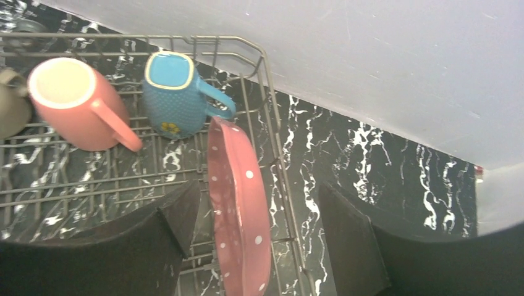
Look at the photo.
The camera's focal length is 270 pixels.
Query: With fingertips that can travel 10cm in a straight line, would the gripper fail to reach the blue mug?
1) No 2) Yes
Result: 2
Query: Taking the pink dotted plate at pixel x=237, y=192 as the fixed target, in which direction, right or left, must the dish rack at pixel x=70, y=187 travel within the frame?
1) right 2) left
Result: 1
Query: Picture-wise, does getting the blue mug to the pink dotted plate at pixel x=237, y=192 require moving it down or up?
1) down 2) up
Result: 1
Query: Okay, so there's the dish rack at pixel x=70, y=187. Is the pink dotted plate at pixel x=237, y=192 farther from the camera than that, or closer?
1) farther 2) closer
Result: 2
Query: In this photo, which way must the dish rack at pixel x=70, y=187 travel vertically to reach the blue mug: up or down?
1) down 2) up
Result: 2
